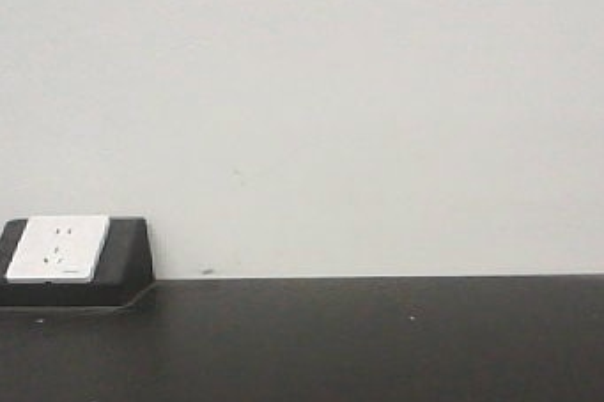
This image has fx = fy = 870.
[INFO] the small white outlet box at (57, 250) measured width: 8.8 cm
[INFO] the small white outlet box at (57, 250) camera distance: 85.8 cm
